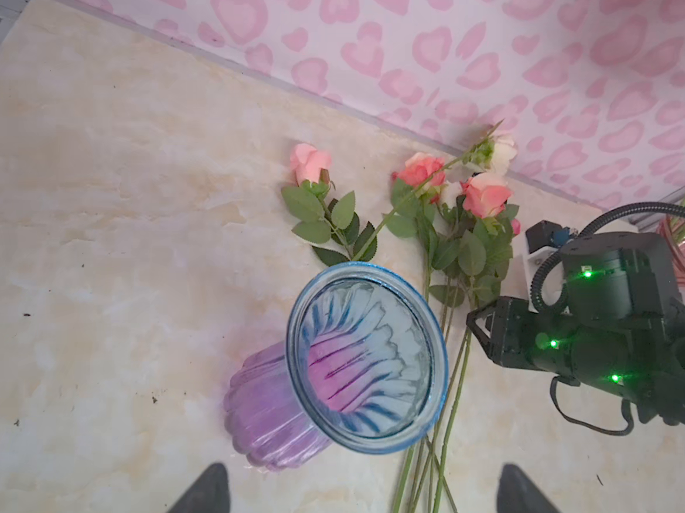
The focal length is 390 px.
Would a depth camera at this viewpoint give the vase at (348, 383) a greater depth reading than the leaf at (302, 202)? no
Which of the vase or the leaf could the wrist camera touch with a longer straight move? the leaf
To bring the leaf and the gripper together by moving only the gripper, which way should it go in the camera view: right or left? left
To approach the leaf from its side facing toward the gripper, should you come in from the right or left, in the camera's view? right
